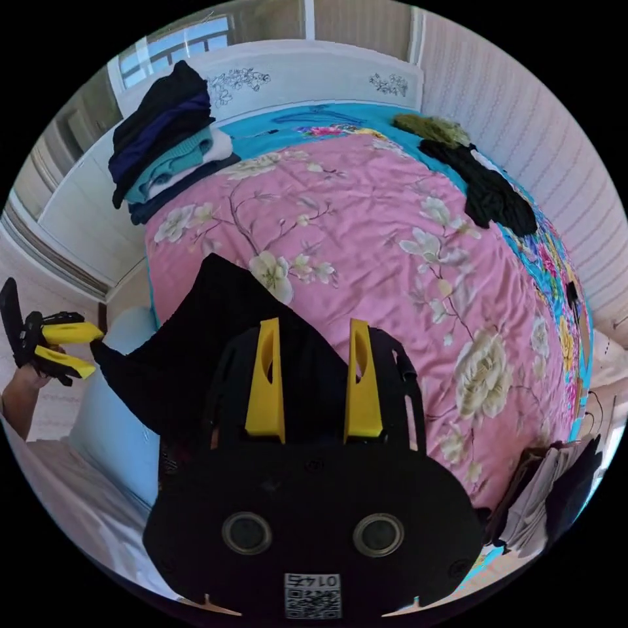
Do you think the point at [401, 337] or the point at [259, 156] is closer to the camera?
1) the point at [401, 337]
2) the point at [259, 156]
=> 1
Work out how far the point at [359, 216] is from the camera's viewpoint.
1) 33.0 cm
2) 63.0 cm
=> 1
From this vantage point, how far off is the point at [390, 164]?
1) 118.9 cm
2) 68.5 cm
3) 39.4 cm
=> 3
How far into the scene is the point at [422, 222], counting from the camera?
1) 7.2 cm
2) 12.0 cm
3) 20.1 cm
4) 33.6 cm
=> 4
